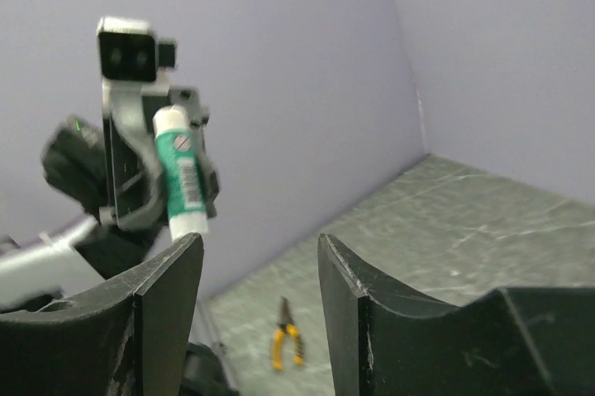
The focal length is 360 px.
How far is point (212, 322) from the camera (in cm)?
79.6
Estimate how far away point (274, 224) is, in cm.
87.8
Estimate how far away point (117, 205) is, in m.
0.238
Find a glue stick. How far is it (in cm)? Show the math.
Position in the image: (188, 222)
Opposite edges: (164, 174), (198, 169)
Apparent size = √((198 − 164)² + (174 − 169)²) = 34 px
Physical size ≈ 1.8 cm
Depth = focal length × physical size ÷ apparent size = 360 × 1.8 ÷ 34 = 19.1 cm
